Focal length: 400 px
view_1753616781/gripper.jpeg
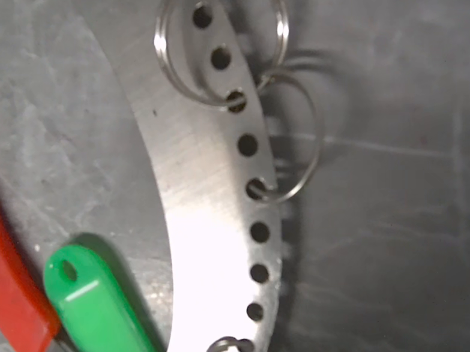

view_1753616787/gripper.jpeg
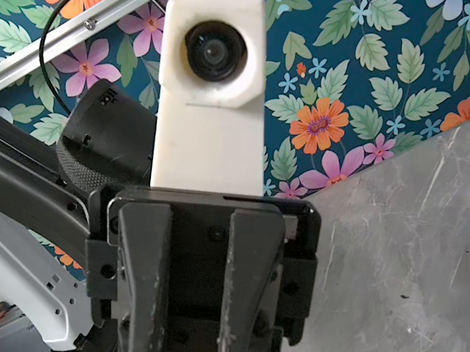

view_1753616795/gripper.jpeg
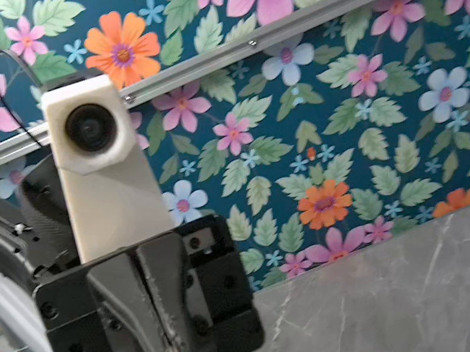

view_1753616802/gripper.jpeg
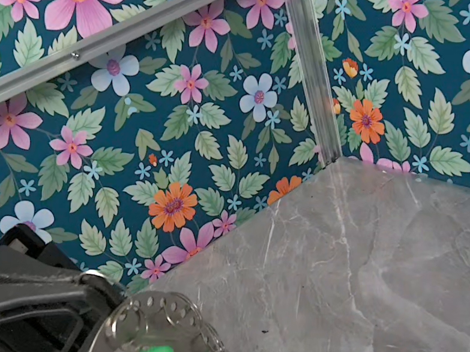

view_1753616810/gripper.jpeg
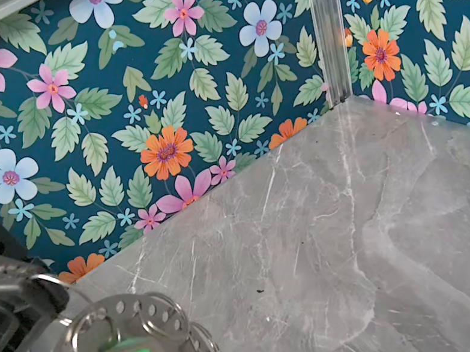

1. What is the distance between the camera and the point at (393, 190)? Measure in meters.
0.590 m
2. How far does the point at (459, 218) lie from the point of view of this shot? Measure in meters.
0.513 m
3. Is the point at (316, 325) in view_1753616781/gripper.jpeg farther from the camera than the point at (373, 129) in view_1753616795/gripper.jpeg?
no
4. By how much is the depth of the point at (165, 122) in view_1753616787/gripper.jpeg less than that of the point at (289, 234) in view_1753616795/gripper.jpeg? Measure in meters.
0.643 m
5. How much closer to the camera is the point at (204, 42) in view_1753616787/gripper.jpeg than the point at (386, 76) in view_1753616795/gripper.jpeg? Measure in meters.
0.614 m
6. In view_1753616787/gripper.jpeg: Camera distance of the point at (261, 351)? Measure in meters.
0.167 m
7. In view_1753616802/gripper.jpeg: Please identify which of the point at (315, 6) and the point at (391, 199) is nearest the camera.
the point at (391, 199)
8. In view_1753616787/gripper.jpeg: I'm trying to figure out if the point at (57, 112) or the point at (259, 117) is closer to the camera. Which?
the point at (259, 117)
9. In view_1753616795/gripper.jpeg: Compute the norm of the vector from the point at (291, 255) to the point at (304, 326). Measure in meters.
0.207 m
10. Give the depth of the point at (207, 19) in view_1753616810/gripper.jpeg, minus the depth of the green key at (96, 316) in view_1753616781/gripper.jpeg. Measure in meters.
0.635 m
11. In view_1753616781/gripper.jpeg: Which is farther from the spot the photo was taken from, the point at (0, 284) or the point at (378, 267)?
the point at (0, 284)
